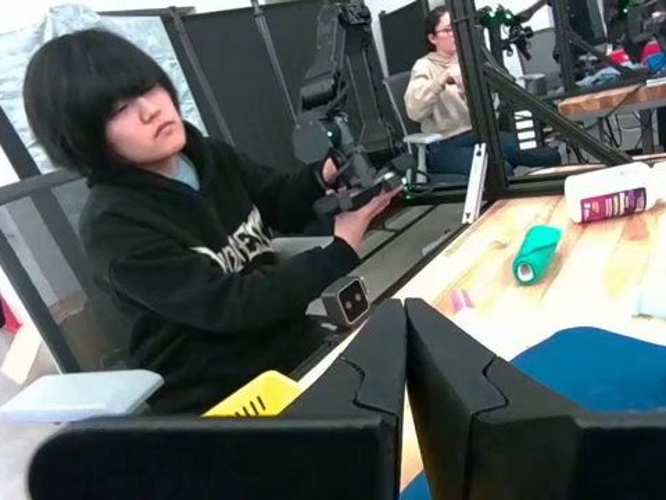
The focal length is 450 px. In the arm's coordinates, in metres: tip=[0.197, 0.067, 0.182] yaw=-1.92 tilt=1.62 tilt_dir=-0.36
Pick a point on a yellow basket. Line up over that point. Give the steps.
Yellow basket: at (269, 390)
Going straight down, the gripper lands: below the image
Offset right in the image ≈ -0.138 m
Offset up in the image ≈ 0.215 m
Image right, in the arm's axes = (cos(yaw), sin(yaw)) = (cos(-1.92), sin(-1.92)) = (-0.342, -0.940)
Image up, in the arm's axes = (-sin(yaw), cos(yaw)) = (0.940, -0.342)
Move = offset right * image right + offset up * image up = -0.138 * (-0.342, -0.940) + 0.215 * (0.940, -0.342) = (0.249, 0.056) m
New position = tip + move = (0.197, 0.067) + (0.249, 0.056) = (0.446, 0.123) m
Distance to move = sqrt(0.249^2 + 0.056^2) = 0.255 m
Lined up before moving (within 0.02 m)? 0.255 >= 0.02, so no
